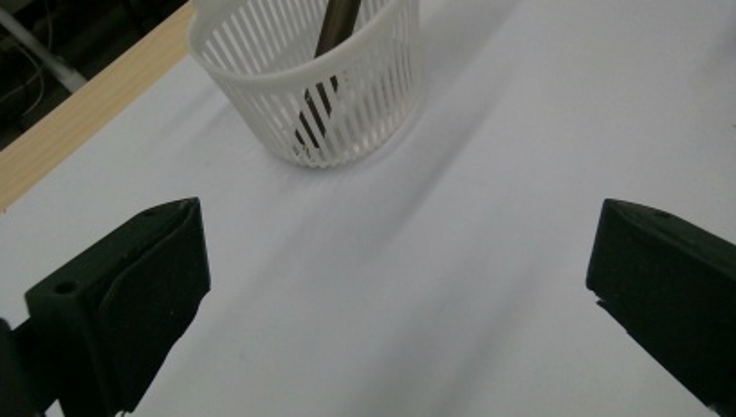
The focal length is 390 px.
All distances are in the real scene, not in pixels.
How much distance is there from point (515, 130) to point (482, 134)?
0.02 m

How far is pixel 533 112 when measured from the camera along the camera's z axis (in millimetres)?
255

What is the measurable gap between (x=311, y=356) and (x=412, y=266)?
73mm

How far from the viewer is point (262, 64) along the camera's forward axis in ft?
0.88

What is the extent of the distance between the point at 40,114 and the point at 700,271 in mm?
1821

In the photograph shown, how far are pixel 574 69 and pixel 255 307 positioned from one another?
0.26 meters

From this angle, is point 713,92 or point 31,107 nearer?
point 713,92

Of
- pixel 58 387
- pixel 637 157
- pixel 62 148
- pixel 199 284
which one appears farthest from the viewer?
pixel 62 148

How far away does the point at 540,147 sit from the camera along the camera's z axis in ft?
0.80

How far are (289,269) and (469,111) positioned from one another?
0.516ft

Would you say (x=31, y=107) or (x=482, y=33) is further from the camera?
(x=31, y=107)

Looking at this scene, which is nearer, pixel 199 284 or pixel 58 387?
pixel 58 387

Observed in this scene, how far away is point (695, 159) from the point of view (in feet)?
0.73

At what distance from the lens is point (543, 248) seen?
21.3 cm

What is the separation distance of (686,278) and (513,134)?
0.20m

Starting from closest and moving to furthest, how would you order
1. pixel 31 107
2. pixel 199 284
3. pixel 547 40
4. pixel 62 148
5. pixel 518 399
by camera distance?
pixel 199 284 < pixel 518 399 < pixel 547 40 < pixel 62 148 < pixel 31 107

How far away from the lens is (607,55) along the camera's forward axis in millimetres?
267

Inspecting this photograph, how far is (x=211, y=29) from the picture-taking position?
0.22 metres

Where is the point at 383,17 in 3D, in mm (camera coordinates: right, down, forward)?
(7, -90, 185)

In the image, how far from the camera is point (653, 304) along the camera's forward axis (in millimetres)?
74

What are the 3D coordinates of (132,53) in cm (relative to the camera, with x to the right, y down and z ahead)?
(-23.8, -15.7, 39.5)

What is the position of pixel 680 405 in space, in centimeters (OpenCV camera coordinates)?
(13.8, 8.7, 17.0)

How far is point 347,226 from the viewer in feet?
0.78
